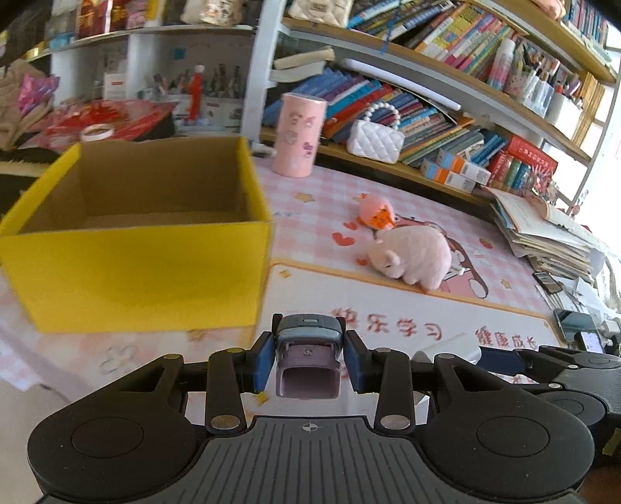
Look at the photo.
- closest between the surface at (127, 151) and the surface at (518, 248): the surface at (127, 151)
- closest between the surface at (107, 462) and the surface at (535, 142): the surface at (107, 462)
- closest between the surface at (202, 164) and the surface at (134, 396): the surface at (134, 396)
